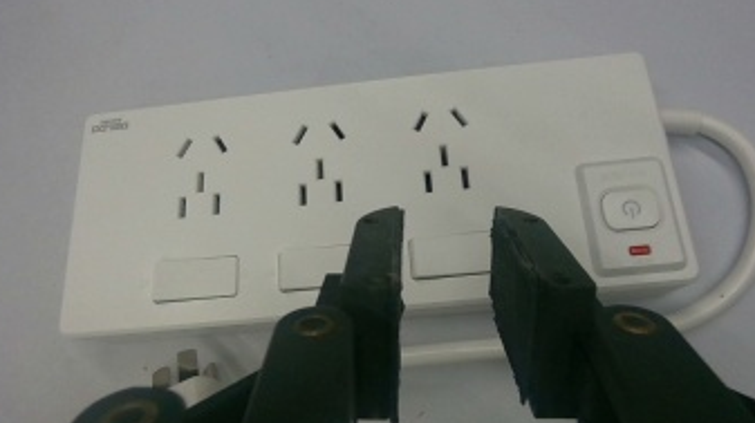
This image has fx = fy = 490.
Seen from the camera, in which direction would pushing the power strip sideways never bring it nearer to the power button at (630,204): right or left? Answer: left
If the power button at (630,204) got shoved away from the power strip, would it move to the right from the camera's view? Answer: yes
